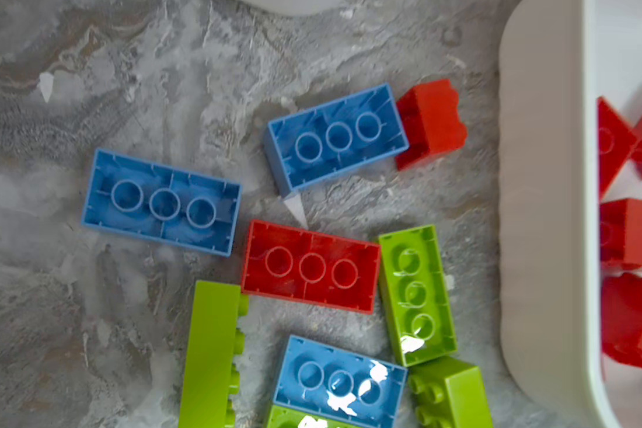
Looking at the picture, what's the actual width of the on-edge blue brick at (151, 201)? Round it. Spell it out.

three centimetres

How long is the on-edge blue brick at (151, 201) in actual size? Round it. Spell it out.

seven centimetres

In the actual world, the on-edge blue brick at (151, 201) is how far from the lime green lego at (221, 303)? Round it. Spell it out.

five centimetres

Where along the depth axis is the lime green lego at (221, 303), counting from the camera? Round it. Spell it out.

seventeen centimetres

